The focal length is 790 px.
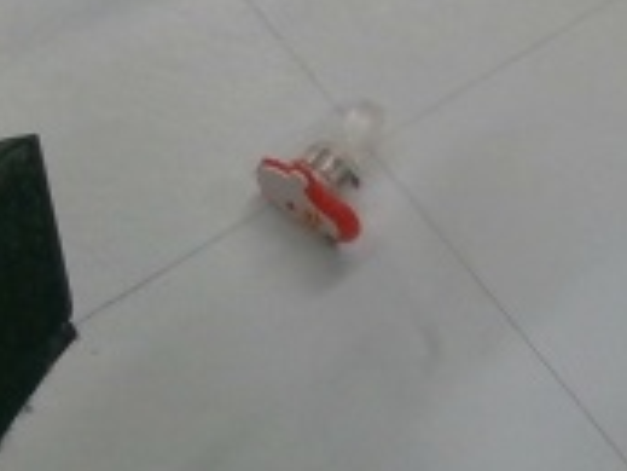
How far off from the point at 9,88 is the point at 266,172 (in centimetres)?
6.7

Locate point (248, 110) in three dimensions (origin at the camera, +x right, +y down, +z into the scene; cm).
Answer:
(-1.5, -3.0, 19.4)

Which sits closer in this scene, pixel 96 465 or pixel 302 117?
pixel 96 465

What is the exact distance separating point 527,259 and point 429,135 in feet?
0.129

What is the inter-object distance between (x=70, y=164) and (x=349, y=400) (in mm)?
82

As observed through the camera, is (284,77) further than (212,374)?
Yes

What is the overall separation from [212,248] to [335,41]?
0.066 meters

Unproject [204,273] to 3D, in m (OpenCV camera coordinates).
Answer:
(-0.023, 0.008, 0.175)

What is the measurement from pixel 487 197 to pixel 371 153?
0.030 m

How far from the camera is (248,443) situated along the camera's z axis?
16.0 cm

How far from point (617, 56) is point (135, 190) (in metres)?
0.133

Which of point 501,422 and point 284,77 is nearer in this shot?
point 501,422

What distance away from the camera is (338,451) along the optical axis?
0.161 meters

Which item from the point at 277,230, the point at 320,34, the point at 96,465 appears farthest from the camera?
the point at 320,34

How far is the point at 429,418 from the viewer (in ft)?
0.542

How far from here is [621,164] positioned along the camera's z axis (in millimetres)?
196

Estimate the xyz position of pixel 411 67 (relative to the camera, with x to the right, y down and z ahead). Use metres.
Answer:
(0.026, -0.044, 0.204)

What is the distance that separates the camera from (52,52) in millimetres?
197

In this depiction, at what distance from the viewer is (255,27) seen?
0.205 meters

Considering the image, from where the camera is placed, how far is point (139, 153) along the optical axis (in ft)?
0.613

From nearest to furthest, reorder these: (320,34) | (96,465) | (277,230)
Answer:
(96,465) → (277,230) → (320,34)

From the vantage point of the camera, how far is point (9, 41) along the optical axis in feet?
0.646

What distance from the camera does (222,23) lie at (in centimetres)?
20.5
